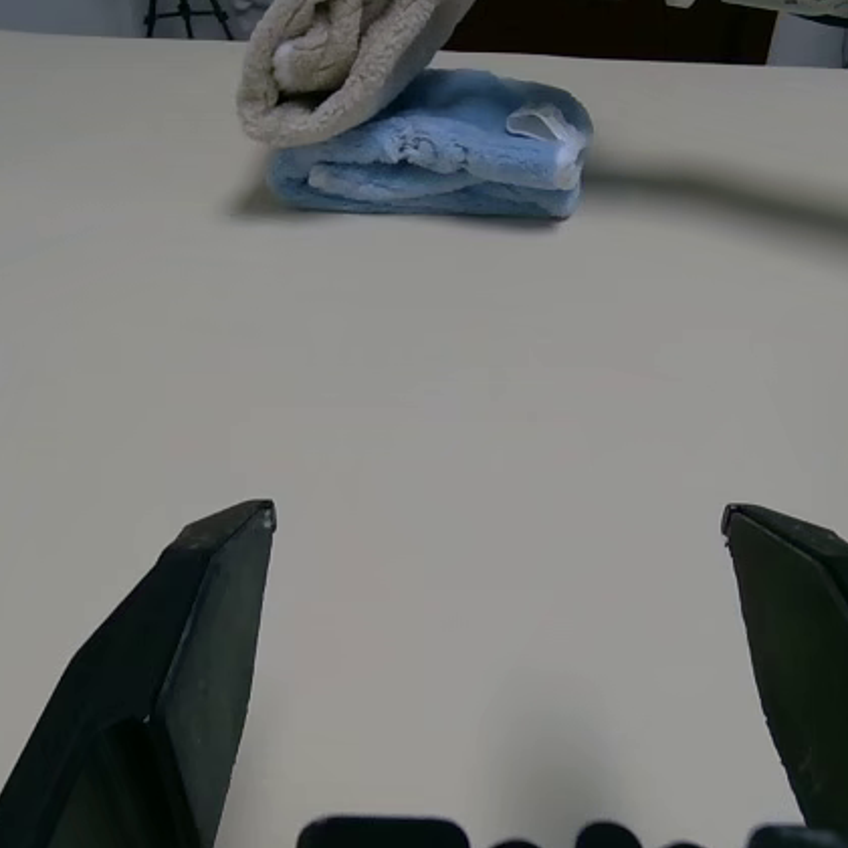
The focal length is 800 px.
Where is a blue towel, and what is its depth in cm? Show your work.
Pixel: (471, 142)
Opposite edges: (333, 139), (587, 146)
Size in pixels = sqrt((587 - 333)^2 + (146 - 139)^2) = 254 px
Physical size: about 13.6 cm
Depth = focal length * physical size / size in pixels = 800 * 13.6 / 254 = 42.8 cm
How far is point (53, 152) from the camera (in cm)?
54.4
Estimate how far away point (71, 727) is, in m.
0.073
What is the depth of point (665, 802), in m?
0.186
